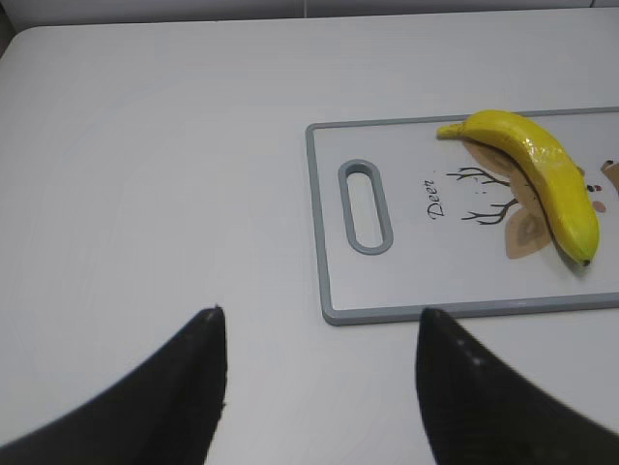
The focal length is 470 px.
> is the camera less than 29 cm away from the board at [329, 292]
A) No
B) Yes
A) No
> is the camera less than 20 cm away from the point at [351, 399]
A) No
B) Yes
A) No
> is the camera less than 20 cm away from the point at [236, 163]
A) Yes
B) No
B) No
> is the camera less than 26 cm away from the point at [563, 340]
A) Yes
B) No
B) No
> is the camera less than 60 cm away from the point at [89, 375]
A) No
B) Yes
B) Yes
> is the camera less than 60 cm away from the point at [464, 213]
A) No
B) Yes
B) Yes
